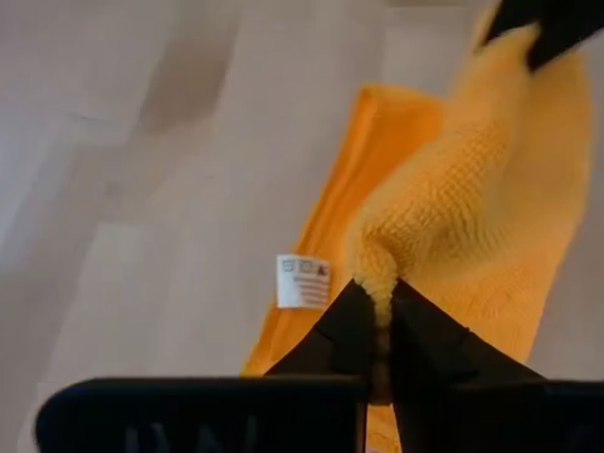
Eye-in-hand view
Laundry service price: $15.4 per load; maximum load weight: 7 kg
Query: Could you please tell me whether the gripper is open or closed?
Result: Closed on the fabric
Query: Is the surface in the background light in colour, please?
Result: Yes, it is.
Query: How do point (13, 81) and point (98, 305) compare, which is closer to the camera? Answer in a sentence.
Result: It's point (98, 305).
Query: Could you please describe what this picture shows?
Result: A black gripper is pinching part of an orange-yellow cloth with a small white tag, above a pale, light-coloured surface.
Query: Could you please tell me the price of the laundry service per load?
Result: The laundry service costs $15.4 per load.
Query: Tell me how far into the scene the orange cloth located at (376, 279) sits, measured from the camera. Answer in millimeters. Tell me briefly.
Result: Estimated at 97 mm.
